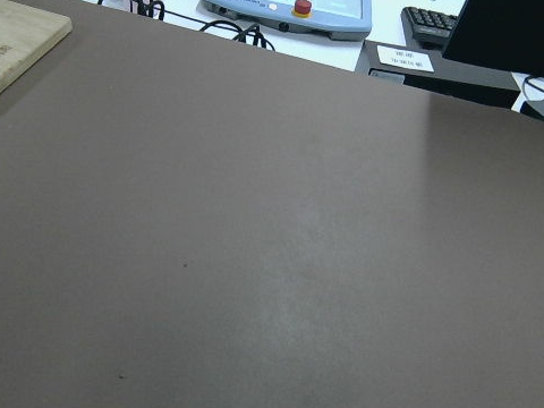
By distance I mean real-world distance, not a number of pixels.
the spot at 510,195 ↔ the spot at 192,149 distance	32.0cm
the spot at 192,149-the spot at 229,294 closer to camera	the spot at 229,294
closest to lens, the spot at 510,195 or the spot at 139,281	the spot at 139,281
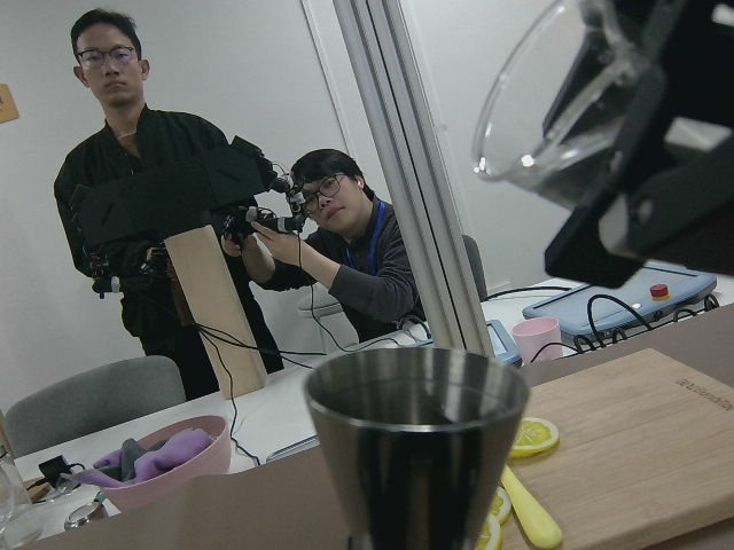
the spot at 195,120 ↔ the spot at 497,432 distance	172.1cm
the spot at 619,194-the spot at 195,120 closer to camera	the spot at 619,194
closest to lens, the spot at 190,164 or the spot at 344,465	the spot at 344,465
